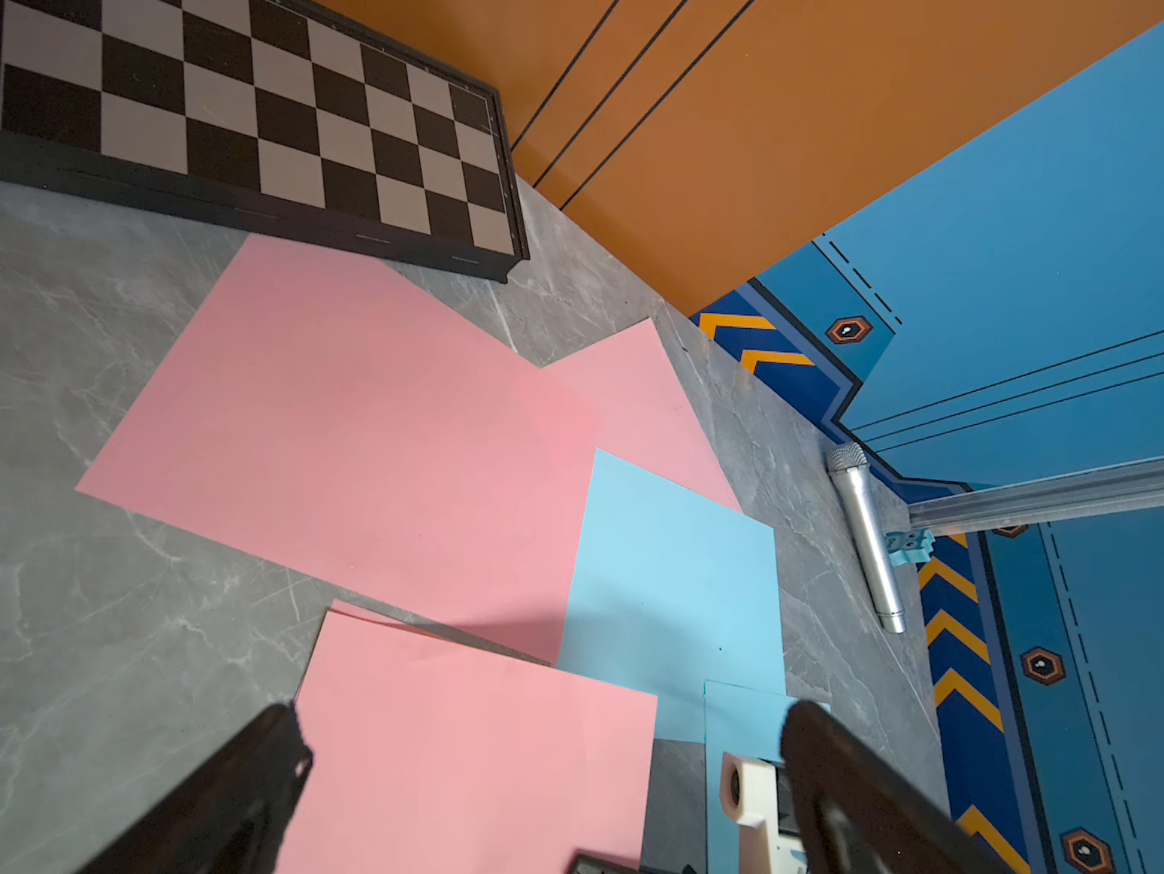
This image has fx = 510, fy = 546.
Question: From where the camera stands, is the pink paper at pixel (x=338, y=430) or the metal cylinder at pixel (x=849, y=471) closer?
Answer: pink paper

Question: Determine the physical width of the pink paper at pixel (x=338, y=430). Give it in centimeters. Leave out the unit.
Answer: 20.6

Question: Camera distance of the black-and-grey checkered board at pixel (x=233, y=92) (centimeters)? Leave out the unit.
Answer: 30.0

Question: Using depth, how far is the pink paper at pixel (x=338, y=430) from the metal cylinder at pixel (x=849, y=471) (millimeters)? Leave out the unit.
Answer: 638

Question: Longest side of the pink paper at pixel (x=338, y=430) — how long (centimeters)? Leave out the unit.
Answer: 29.3

